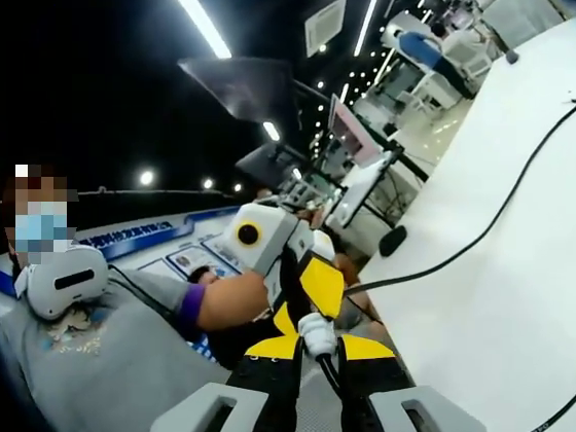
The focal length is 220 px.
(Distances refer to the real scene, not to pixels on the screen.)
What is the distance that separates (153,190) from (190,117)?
97.3cm

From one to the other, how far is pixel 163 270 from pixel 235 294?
1798mm

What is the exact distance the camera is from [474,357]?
0.13 meters

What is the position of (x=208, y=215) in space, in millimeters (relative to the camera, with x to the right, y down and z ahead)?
(-1298, -23, 3385)

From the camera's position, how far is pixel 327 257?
169 mm

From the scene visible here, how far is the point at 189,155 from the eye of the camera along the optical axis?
8.701ft

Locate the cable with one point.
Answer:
(328, 373)

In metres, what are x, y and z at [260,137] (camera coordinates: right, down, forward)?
(-0.532, -1.474, 3.892)

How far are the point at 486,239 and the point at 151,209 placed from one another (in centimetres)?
299.4

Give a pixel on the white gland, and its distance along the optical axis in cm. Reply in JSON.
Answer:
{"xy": [319, 336], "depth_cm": 10.2}

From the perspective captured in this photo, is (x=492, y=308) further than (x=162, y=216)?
No

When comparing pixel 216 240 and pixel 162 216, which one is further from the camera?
pixel 216 240

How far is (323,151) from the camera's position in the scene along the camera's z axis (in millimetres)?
5716

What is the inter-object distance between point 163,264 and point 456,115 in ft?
14.56

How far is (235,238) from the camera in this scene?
0.24m

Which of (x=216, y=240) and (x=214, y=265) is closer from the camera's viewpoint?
(x=214, y=265)

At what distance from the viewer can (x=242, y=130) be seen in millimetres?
3310

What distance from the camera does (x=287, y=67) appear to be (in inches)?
18.86

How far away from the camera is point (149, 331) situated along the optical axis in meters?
0.23
